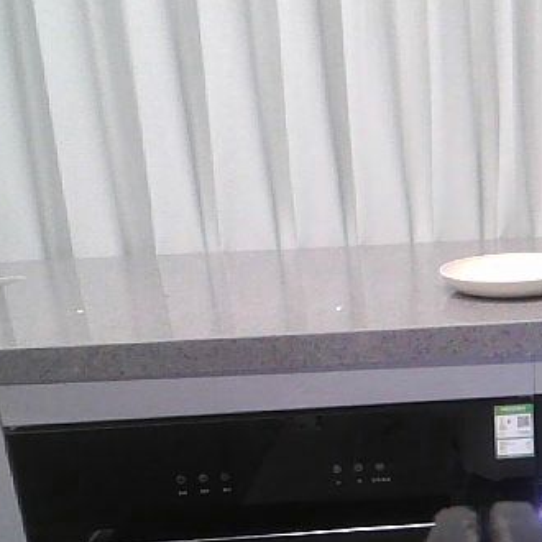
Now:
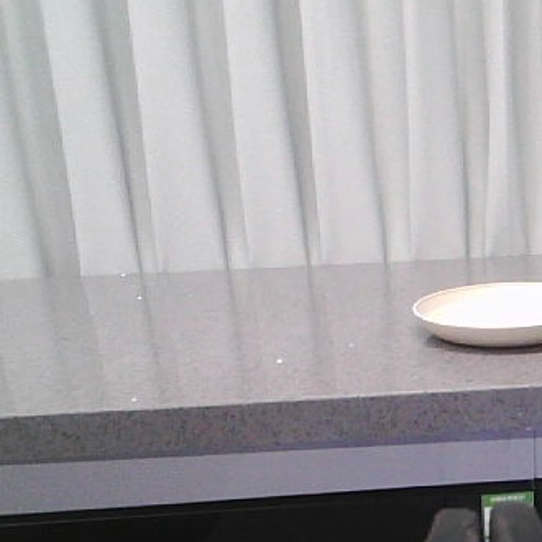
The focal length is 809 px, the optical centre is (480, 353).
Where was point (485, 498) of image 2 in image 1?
[496, 408]
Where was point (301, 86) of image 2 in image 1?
[342, 95]
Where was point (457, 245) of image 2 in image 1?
[472, 230]
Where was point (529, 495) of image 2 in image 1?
[530, 406]
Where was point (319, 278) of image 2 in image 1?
[356, 256]
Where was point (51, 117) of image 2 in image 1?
[133, 121]
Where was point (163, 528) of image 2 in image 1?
[255, 428]
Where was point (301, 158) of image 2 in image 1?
[341, 156]
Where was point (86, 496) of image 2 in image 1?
[199, 403]
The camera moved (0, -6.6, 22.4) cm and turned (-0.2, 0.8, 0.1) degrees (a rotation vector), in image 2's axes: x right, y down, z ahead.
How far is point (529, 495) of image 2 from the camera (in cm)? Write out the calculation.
Match in image 1: (530, 406)
Lens distortion: small
Corrected for the turn = (530, 406) rotated by (0.2, -0.8, -0.1) degrees = (519, 403)
Parallax in y = 403 - 495 = -92 px
Pixels from centre = 403 - 353 = 50 px
Depth = (focal length × move down - pixels from centre × move ahead) / parallax = (809 × (-6.6) - 50 × 22.4) / (-92) = (-5339.4 - 1120) / (-92) = -6459.4 / (-92) = 70.2 cm
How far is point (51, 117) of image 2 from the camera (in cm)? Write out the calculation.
Match in image 1: (133, 121)
Lens distortion: small
Corrected for the turn = (133, 121) rotated by (0.2, -0.8, -0.1) degrees = (119, 117)
Parallax in x = 119 - 51 = 68 px
Pixels from centre = 119 - 480 = -361 px
Depth = (focal length × move right - pixels from centre × move ahead) / parallax = (809 × 0 - (-361) × 22.4) / 68 = (0 - (-8086.4)) / 68 = 8086.4 / 68 = 118.9 cm
